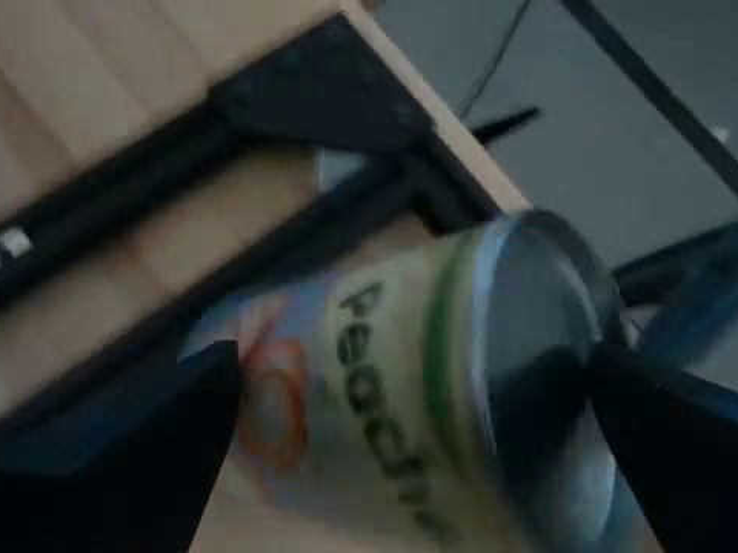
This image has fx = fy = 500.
### Estimate the camera's range to the can located at [437, 383]. Answer in a sentence.
The distance from the camera to the can located at [437, 383] is 3.3 inches.

### Say the depth of pixel [160, 409]. Answer in a sentence.
The distance between the lens and pixel [160, 409] is 2.9 inches.

### Need depth of pixel [675, 74] from the camera. Answer in a sentence.
In this image, the depth of pixel [675, 74] is roughly 48.6 inches.

